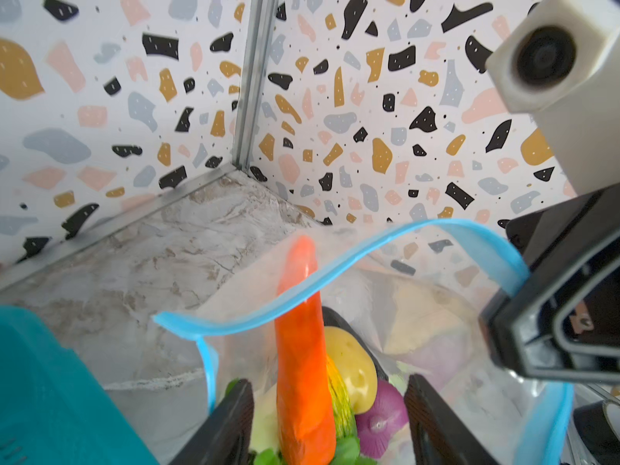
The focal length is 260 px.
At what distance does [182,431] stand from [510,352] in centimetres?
30.6

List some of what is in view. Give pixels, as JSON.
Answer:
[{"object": "zipper", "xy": [324, 277]}, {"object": "orange carrot", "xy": [302, 362]}, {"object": "purple onion", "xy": [379, 426]}, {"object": "yellow potato", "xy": [352, 370]}]

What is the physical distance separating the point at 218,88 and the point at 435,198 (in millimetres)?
435

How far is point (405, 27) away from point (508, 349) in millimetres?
471

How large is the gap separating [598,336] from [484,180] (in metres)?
0.423

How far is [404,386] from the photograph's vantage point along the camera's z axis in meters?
0.327

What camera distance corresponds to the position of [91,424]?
0.171m

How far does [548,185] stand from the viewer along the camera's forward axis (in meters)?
0.402

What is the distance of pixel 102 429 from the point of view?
0.171 m

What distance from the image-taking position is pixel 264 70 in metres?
0.513

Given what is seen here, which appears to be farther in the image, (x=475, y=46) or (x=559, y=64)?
(x=475, y=46)

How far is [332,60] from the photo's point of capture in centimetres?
46.1

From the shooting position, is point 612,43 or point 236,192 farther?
point 236,192

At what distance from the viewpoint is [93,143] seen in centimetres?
35.0

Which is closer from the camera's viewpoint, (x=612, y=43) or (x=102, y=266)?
(x=612, y=43)

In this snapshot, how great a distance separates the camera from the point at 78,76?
0.305 meters

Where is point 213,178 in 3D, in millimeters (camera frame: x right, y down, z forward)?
(-185, -96, 529)

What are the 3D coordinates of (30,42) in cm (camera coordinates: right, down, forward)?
(-24.8, -15.9, 26.3)
